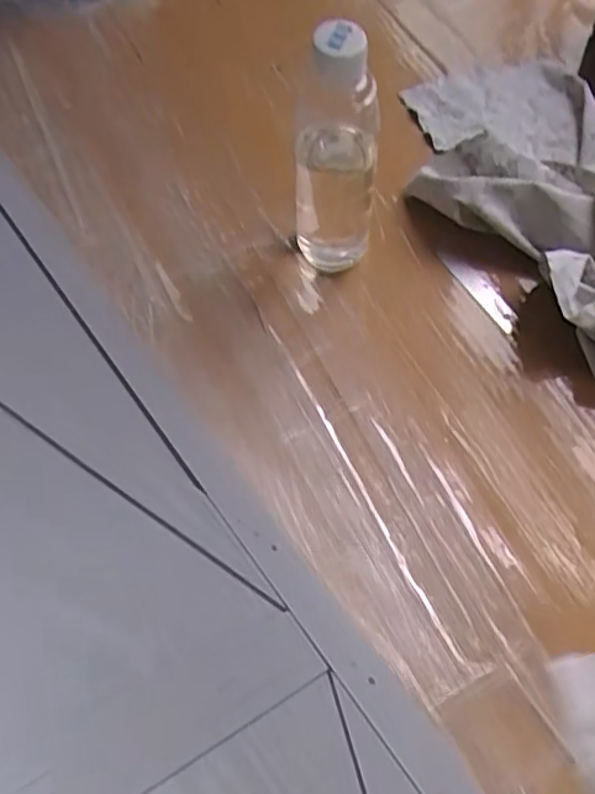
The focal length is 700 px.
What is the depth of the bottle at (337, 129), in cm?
47.2
